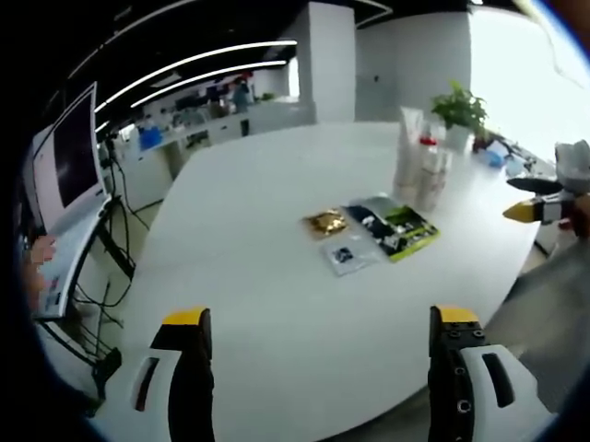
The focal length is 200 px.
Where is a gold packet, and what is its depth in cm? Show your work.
Position in the image: (328, 223)
Edges: (308, 229), (343, 218)
Size in pixels = √((343 - 308)² + (229 - 218)²) = 37 px
Physical size ≈ 6.5 cm
Distance = focal length × physical size / size in pixels = 200 × 6.5 / 37 = 35.1 cm
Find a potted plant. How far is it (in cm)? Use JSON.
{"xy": [462, 110], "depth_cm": 63.4}
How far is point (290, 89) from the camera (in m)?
4.374
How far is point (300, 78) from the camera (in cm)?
230.4
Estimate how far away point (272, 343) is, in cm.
17.8
